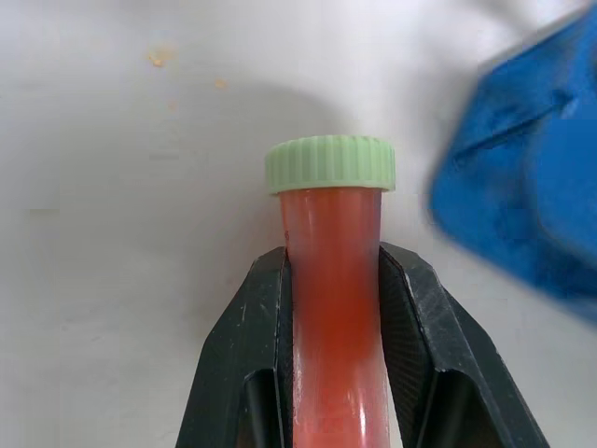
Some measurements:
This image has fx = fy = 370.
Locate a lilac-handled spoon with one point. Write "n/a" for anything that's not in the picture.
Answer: n/a
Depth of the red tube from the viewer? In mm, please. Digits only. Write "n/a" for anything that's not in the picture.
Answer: 85
